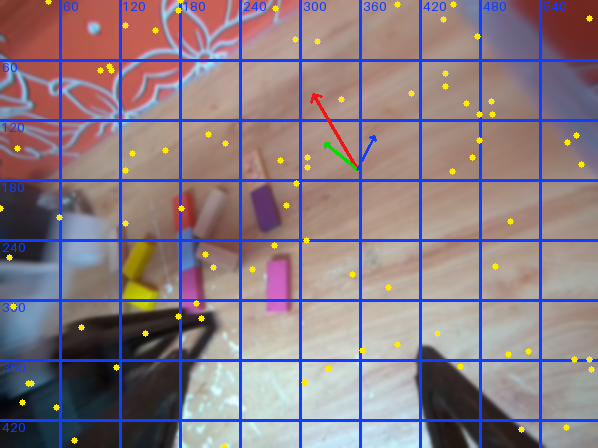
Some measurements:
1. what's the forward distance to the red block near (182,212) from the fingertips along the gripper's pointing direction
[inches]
12.3 in.
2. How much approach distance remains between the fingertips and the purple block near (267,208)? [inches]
10.5 in.
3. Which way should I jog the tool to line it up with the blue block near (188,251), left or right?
Left.
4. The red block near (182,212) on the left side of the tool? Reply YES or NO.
YES.
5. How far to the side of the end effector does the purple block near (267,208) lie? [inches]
Left by 2.2 in.
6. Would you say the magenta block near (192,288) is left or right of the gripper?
Left.
